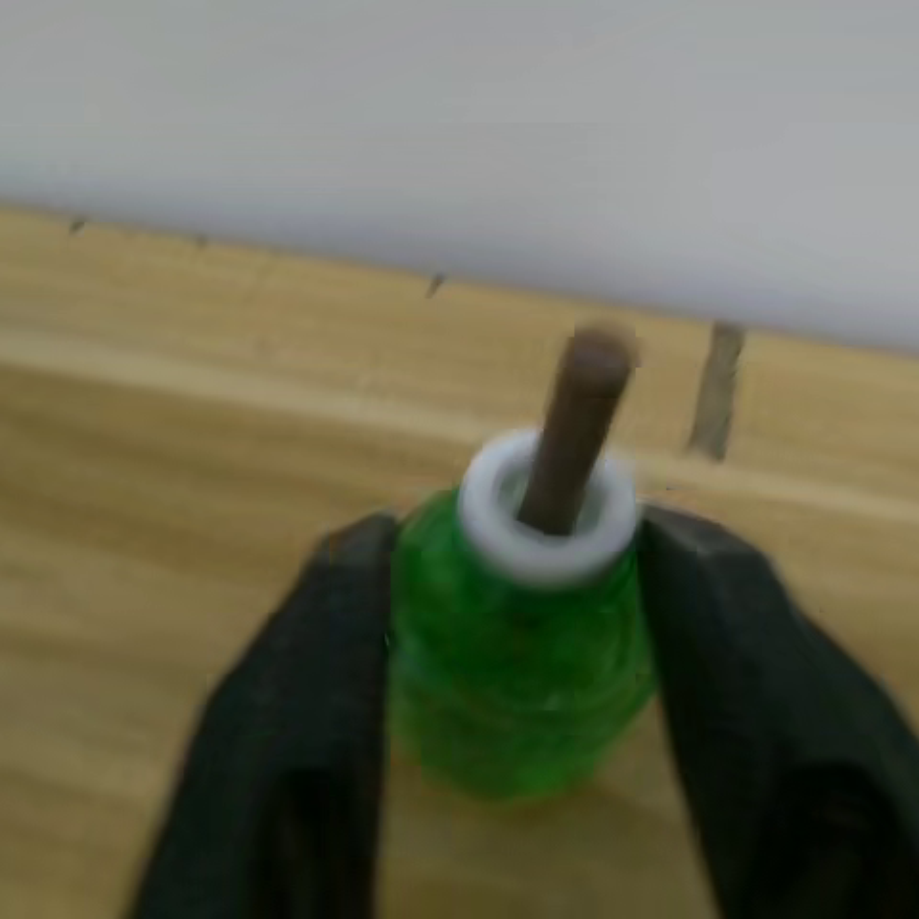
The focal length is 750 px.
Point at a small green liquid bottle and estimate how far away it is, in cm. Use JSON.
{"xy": [521, 655], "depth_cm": 9.3}
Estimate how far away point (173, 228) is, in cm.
22.0
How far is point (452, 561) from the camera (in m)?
0.092
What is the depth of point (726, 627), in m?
0.070
